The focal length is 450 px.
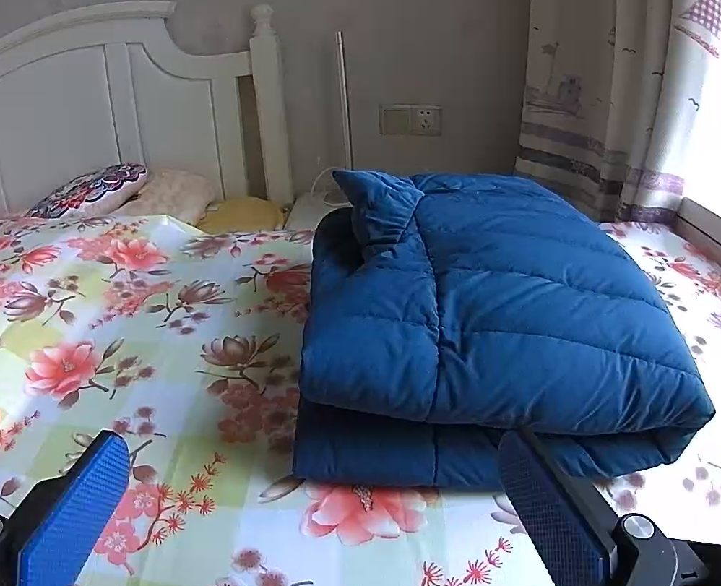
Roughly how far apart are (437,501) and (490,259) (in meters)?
0.15

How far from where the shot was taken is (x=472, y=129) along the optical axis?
121.3 cm

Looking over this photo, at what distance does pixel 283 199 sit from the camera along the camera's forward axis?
4.108 ft

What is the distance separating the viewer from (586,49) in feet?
2.57

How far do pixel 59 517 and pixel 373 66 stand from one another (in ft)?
4.13

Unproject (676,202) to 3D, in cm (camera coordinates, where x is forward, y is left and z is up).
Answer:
(58.2, -51.9, 15.0)

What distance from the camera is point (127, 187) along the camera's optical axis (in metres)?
0.98

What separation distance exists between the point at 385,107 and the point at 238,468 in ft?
3.70

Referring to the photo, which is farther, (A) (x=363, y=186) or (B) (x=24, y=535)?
(A) (x=363, y=186)

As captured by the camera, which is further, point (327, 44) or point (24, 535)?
point (327, 44)

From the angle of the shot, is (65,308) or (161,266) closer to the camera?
(65,308)

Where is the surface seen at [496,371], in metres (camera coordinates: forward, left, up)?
(0.203, -0.065, -0.037)

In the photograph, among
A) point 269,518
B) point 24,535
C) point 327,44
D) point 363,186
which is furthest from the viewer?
point 327,44

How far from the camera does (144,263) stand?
51.3cm

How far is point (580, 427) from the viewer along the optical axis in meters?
0.21

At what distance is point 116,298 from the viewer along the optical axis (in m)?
0.45

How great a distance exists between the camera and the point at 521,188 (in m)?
0.41

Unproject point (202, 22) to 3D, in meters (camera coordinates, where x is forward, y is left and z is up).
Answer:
(1.034, 0.423, 0.774)

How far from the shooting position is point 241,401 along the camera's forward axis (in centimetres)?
31.1

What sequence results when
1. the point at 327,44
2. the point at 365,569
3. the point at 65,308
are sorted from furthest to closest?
the point at 327,44
the point at 65,308
the point at 365,569

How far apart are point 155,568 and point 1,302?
34.4 centimetres

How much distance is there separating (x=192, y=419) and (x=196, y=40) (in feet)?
3.82

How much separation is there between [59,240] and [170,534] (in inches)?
17.50
